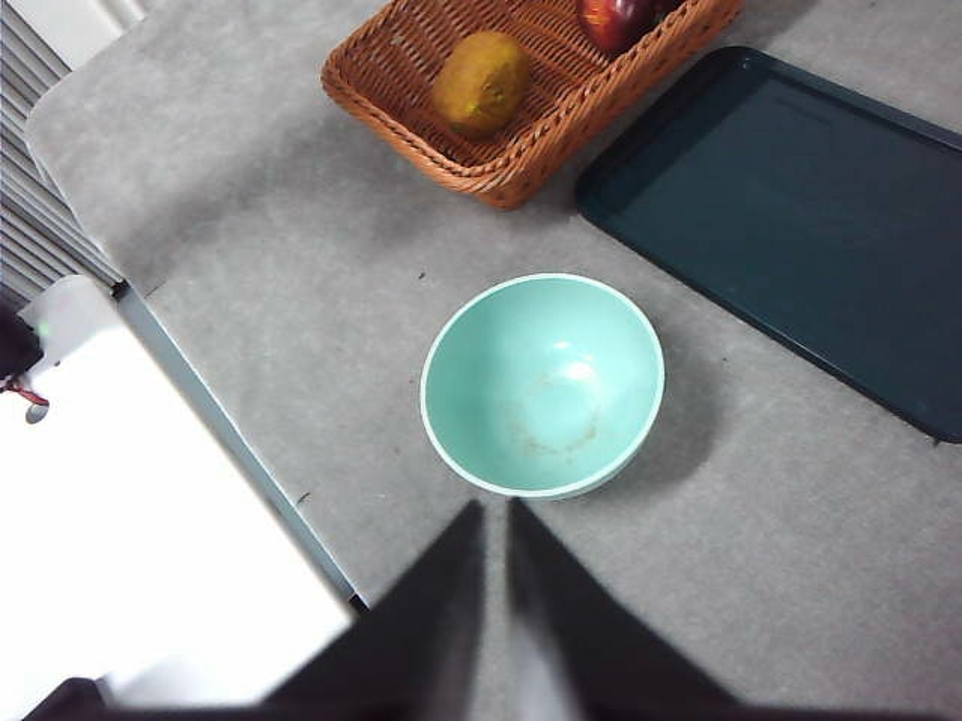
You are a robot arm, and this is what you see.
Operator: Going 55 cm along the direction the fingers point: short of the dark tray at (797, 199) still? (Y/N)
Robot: N
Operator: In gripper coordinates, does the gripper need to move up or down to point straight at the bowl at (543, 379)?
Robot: down
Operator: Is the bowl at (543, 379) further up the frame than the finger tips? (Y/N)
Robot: Y
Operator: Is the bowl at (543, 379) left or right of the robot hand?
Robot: right
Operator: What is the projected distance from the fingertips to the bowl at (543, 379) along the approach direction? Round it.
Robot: 25 cm
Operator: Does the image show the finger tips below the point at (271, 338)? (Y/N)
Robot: Y
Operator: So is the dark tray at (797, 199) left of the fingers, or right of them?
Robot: right
